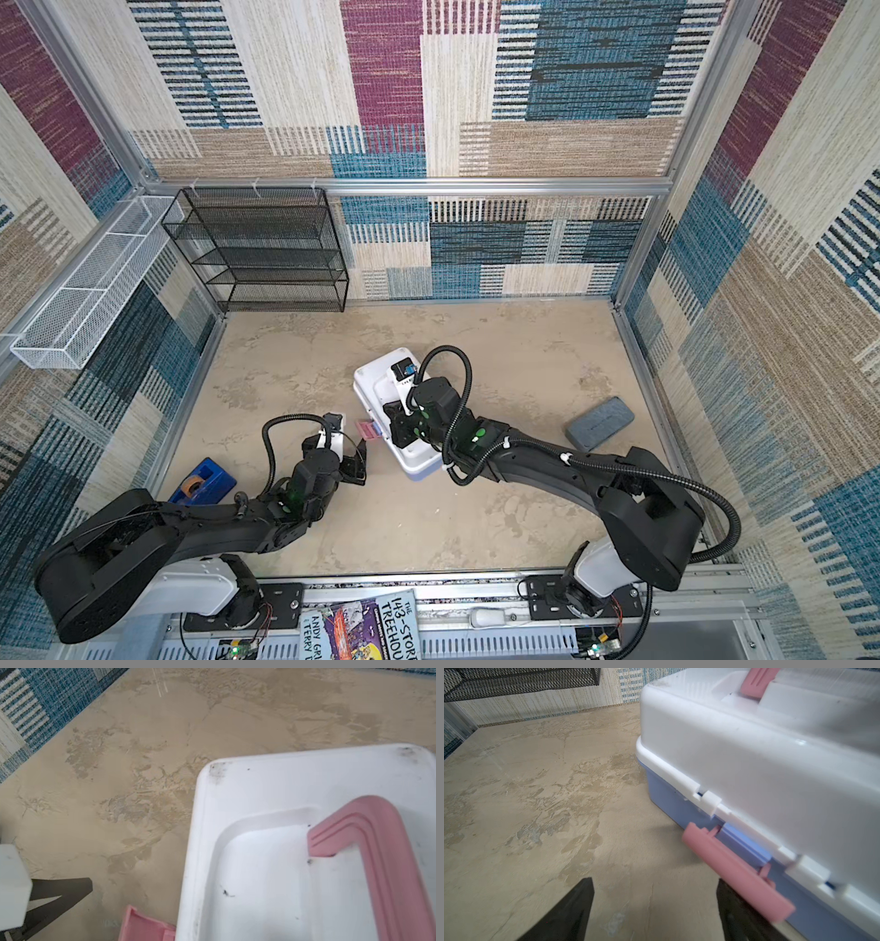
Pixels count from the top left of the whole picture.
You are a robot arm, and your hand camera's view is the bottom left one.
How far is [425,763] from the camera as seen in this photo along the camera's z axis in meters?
0.186

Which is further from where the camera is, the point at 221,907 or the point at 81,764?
the point at 81,764

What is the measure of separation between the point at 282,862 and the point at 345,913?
4.1 cm

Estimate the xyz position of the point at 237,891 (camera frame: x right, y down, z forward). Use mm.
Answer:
(10, 47, 163)

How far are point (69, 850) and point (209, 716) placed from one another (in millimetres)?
281

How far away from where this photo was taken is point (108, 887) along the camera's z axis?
30.1cm

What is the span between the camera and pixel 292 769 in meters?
0.195

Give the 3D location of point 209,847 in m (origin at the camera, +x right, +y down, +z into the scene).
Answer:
(-0.006, 0.024, 0.168)

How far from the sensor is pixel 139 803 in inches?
14.64

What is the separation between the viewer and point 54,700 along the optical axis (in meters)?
0.552

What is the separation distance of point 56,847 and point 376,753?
13.86 inches

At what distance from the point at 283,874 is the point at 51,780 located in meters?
0.412

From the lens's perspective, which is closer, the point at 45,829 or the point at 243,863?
the point at 243,863

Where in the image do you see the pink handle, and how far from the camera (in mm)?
(403,915), 106 mm

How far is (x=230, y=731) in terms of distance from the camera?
43.0 centimetres

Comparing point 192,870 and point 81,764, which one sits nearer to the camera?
point 192,870

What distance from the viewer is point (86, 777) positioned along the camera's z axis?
419mm

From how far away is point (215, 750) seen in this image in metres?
0.411
